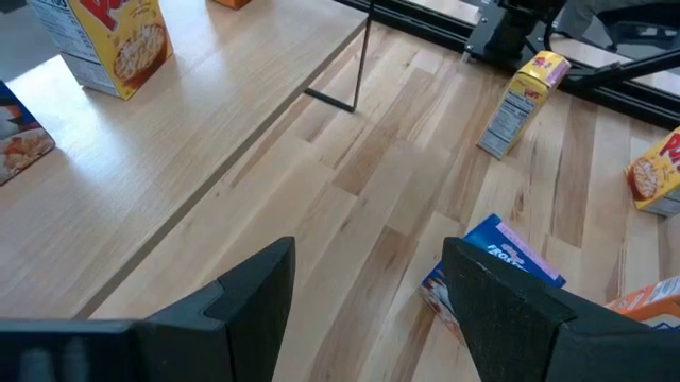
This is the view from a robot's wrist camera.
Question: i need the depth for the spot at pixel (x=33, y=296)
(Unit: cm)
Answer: 18.7 cm

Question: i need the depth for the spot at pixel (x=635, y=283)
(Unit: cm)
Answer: 39.2 cm

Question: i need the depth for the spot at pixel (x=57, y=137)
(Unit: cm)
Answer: 24.8 cm

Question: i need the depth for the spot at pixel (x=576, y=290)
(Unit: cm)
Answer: 38.1 cm

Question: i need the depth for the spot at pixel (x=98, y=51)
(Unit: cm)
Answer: 23.9 cm

